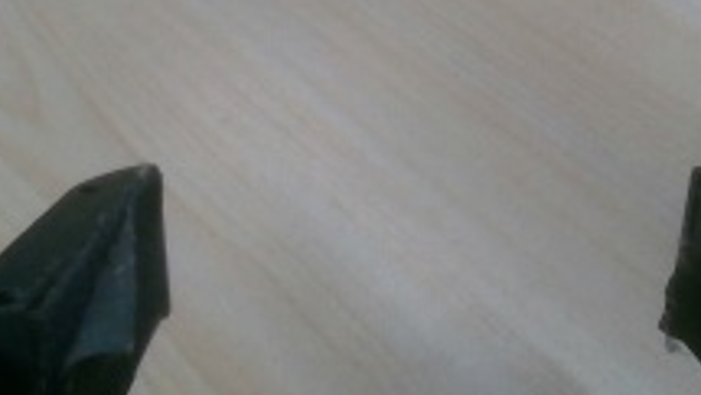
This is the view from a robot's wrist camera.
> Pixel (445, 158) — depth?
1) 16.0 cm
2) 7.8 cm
1
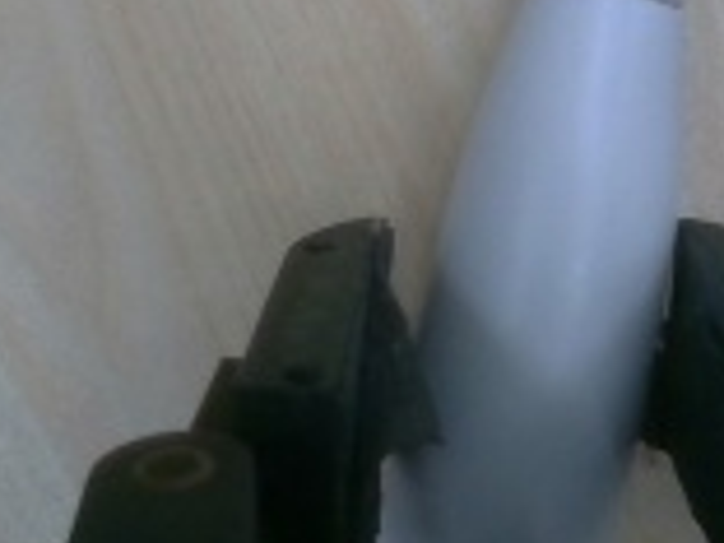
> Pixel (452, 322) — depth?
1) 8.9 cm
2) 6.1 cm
1
